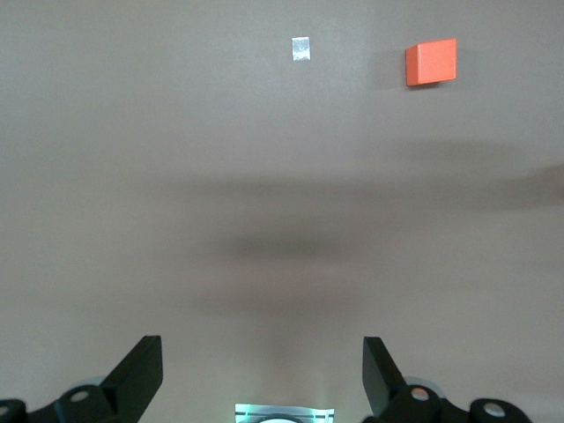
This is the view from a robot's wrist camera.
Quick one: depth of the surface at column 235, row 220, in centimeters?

I'd estimate 55.8 cm.

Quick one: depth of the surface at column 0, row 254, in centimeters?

I'd estimate 58.3 cm.

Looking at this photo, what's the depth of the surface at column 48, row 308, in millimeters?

The depth is 614 mm.

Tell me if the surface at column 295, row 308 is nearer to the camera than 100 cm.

yes

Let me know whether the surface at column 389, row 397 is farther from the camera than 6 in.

no

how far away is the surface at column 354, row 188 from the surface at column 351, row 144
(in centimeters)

I'd say 6.9 cm.

